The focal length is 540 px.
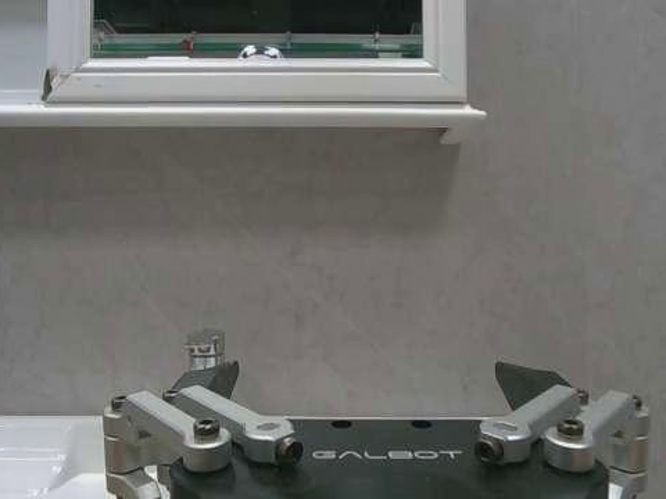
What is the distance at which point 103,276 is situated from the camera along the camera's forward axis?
28.01 inches

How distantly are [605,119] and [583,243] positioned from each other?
0.550ft

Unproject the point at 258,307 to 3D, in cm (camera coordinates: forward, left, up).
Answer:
(70.8, 9.7, -7.5)

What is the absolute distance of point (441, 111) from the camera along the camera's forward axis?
23.45 inches

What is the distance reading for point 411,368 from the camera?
27.75 inches

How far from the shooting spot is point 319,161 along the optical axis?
27.96 inches

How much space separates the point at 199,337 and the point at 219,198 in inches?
7.54

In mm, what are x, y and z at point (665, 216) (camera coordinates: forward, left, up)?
(703, -441, 43)

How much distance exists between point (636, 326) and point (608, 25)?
1.323 ft

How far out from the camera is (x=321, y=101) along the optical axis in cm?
60.4

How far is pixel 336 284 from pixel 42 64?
49.1 centimetres

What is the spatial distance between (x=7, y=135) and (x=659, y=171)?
868 millimetres

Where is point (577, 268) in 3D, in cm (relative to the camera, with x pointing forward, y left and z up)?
(70.4, -32.3, -2.5)

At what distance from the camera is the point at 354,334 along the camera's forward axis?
0.706 m

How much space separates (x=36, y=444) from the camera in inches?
26.61

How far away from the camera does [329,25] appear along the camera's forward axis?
628 mm

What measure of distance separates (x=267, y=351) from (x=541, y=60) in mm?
530

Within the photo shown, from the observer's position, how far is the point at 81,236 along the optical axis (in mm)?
713
